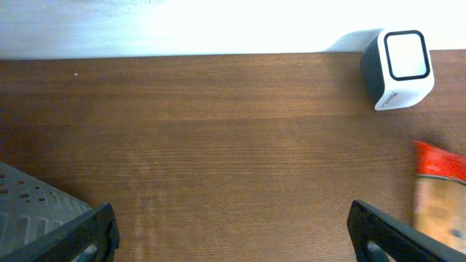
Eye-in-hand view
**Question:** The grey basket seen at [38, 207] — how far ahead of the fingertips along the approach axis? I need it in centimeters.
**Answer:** 9.3

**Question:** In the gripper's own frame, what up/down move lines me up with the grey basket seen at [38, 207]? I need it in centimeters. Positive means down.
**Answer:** 8.7

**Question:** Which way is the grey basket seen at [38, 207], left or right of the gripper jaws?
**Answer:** left

